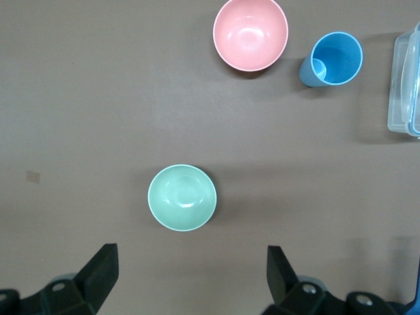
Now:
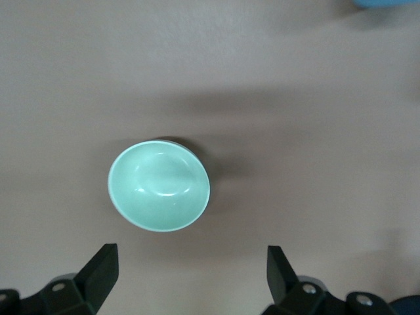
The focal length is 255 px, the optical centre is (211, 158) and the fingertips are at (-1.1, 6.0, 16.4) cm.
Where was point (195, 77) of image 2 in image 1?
[208, 126]
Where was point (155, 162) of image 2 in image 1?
[180, 181]
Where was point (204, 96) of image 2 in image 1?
[214, 139]
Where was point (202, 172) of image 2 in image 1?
[212, 190]
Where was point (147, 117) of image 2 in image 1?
[177, 151]
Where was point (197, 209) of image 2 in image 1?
[207, 215]
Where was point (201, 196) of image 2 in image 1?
[210, 206]
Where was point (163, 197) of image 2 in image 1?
[182, 207]
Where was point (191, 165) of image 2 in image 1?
[205, 185]
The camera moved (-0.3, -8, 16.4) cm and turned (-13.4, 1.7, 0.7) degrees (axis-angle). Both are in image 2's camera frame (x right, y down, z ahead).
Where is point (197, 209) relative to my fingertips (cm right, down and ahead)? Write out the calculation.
In image 1: (207, 215)
Lens distortion: small
With the camera's turn undone = (207, 215) rotated by (13.4, -1.7, -0.7) degrees = (200, 155)
Disparity in y = 155 − 209 = -54 px
Pixels from centre = 155 − 158 = -3 px
Depth = (focal length × move down − pixels from centre × move ahead) / disparity = (255 × (-8) − (-3) × 16.4) / (-54) = (-2040 − (-49.2)) / (-54) = -1990.8 / (-54) = 36.9 cm
Right of the camera = (x − centre x) × depth / focal length = (197 − 211) × 36.9 / 255 = -2.0 cm
Down from the camera = (y − centre y) × depth / focal length = (209 − 158) × 36.9 / 255 = 7.4 cm
From the fingertips = (right, down, depth) − fingertips = (-2.0, 7.4, 36.9) − (-1.1, 6.0, 16.4) = (-0.9, 1.4, 20.5) cm
Would closing now pinch that exact spot? no
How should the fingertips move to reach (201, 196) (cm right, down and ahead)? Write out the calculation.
In image 1: (210, 206)
Lens distortion: small
With the camera's turn undone = (210, 206) rotated by (13.4, -1.7, -0.7) degrees = (203, 146)
Disparity in y = 146 − 196 = -50 px
Pixels from centre = 146 − 158 = -12 px
Depth = (focal length × move down − pixels from centre × move ahead) / disparity = (255 × (-8) − (-12) × 16.4) / (-50) = (-2040 − (-196.8)) / (-50) = -1843.2 / (-50) = 36.9 cm
Right of the camera = (x − centre x) × depth / focal length = (201 − 211) × 36.9 / 255 = -1.4 cm
Down from the camera = (y − centre y) × depth / focal length = (196 − 158) × 36.9 / 255 = 5.5 cm
From the fingertips = (right, down, depth) − fingertips = (-1.4, 5.5, 36.9) − (-1.1, 6.0, 16.4) = (-0.3, -0.5, 20.5) cm
Would closing now pinch that exact spot? no
